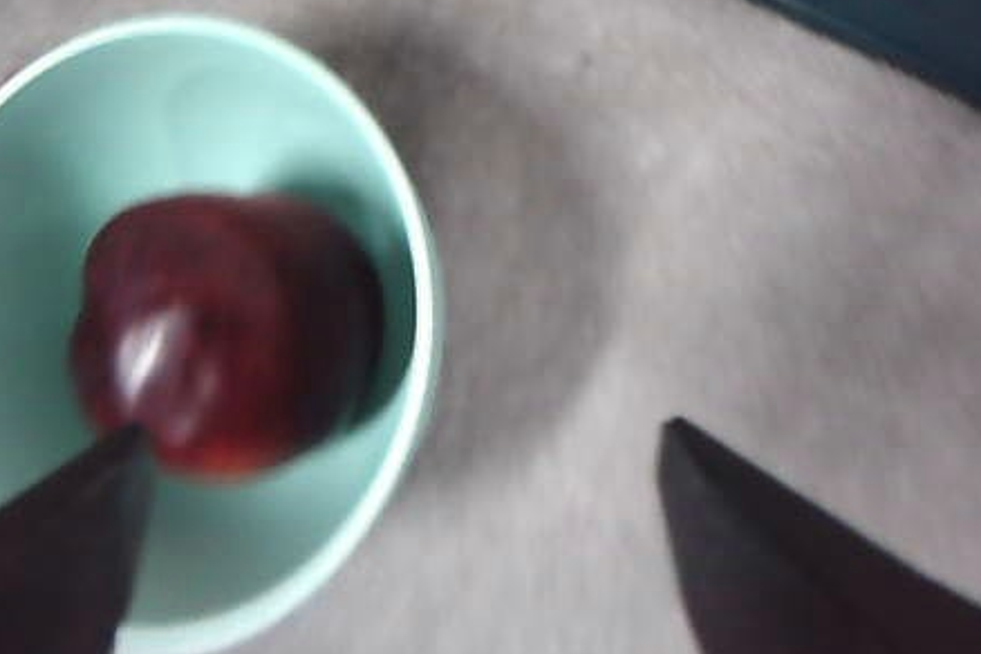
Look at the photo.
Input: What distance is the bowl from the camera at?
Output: 23 cm
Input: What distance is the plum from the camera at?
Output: 19 cm
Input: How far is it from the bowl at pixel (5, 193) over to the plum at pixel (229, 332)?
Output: 7 cm
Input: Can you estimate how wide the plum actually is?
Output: 6 cm
